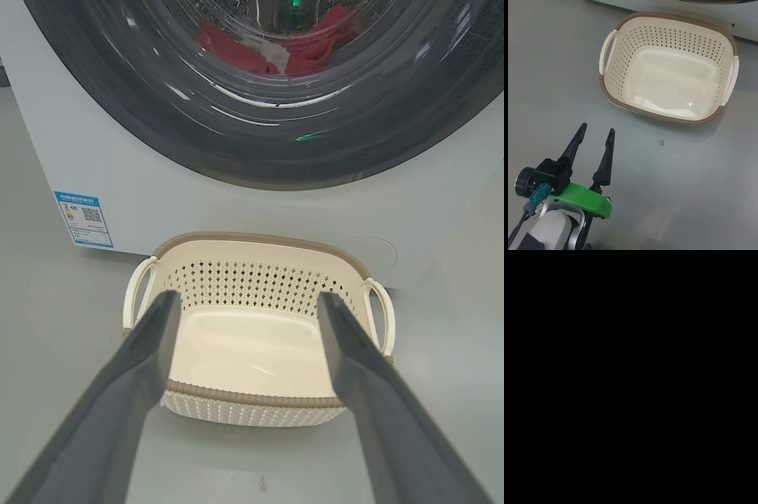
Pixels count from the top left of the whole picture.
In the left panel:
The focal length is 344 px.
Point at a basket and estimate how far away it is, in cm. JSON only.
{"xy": [256, 284], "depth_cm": 53.2}
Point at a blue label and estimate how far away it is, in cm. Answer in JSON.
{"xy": [84, 220], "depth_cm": 54.3}
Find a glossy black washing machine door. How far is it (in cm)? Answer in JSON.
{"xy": [297, 139], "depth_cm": 36.4}
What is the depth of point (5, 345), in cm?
48.2
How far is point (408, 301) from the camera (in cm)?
62.1
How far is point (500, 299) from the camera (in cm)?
65.4
